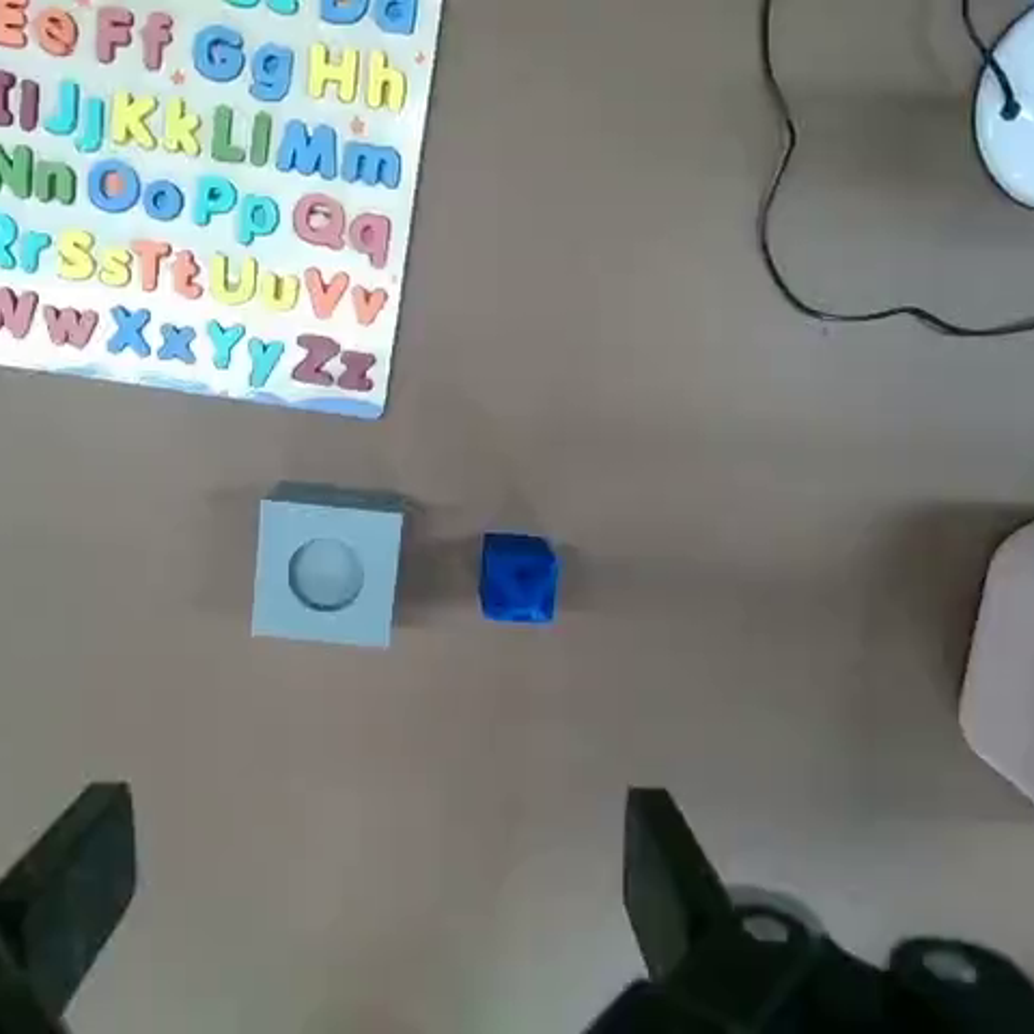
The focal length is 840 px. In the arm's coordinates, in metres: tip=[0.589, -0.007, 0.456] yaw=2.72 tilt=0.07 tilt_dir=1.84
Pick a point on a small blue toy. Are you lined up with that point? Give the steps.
Small blue toy: at (522, 565)
Going straight down, the gripper lands at: (399, 486)
Gap right in the picture ≈ 0.080 m
Gap up in the picture ≈ -0.044 m
Picture right, in the arm's axes = (cos(yaw), sin(yaw)) = (cos(2.72), sin(2.72)) = (-0.912, 0.409)
Picture up, in the arm's axes = (-sin(yaw), cos(yaw)) = (-0.409, -0.912)
Move = gap right * picture right + gap up * picture up = 0.080 * (-0.912, 0.409) + (-0.044) * (-0.409, -0.912) = (-0.055, 0.073) m
Target = tip + move = (0.589, -0.007) + (-0.055, 0.073) = (0.534, 0.066) m
Length of the move = sqrt((-0.055)^2 + 0.073^2) = 0.091 m
Lined up (within 0.02 m)? 0.091 >= 0.02, so no
